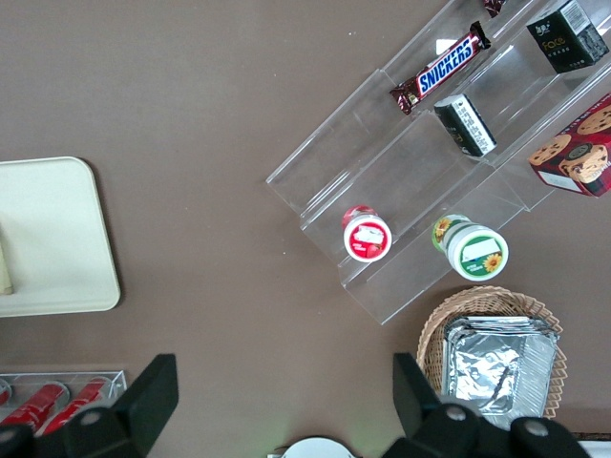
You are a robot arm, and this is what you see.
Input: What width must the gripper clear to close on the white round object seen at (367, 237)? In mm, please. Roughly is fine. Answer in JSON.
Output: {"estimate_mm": 48}
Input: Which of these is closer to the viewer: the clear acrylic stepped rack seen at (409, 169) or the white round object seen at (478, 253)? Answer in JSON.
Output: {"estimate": "white round object"}
